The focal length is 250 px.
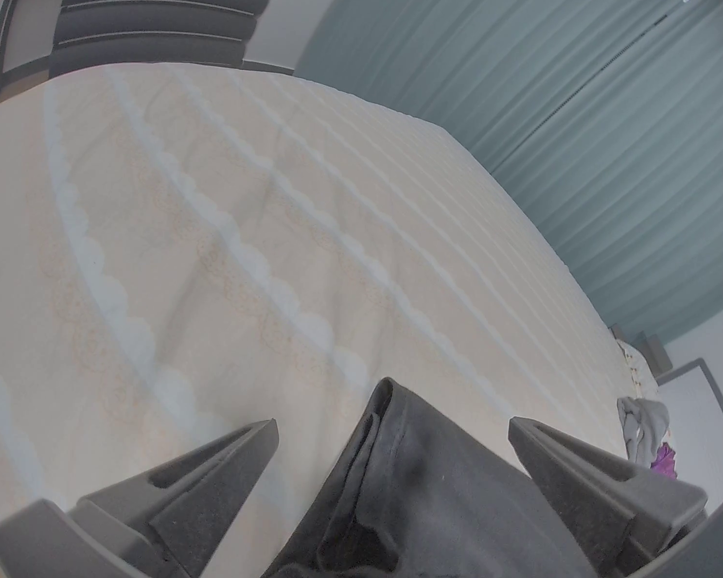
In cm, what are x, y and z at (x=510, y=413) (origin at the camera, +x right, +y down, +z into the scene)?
(13.8, 11.7, 19.4)

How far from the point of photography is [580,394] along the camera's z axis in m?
0.302

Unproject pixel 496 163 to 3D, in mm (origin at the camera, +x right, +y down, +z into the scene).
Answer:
(740, -723, 1216)

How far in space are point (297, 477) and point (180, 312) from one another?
0.311 ft

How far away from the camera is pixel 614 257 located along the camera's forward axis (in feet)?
3.346

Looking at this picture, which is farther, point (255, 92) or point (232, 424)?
point (255, 92)

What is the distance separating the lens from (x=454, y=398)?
6.73 inches

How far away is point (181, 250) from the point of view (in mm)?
126

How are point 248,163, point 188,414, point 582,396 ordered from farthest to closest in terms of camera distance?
point 582,396 → point 248,163 → point 188,414

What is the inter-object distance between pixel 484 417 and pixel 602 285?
165.8 centimetres

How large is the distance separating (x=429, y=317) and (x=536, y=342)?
216 mm

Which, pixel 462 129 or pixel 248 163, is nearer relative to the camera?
pixel 248 163

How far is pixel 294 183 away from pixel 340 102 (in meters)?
0.347

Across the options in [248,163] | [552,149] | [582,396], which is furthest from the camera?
[552,149]

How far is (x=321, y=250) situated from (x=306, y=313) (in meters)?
0.055

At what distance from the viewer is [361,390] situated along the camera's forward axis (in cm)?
14.0

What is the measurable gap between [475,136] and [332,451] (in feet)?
5.217

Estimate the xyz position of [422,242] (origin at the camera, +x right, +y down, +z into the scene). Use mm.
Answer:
(67, -52, 271)

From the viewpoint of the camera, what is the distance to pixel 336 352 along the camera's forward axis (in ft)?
0.478

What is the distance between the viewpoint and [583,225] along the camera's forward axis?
1070 millimetres

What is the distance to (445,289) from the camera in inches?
9.62

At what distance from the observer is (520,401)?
0.211 metres

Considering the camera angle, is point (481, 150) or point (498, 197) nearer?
point (498, 197)
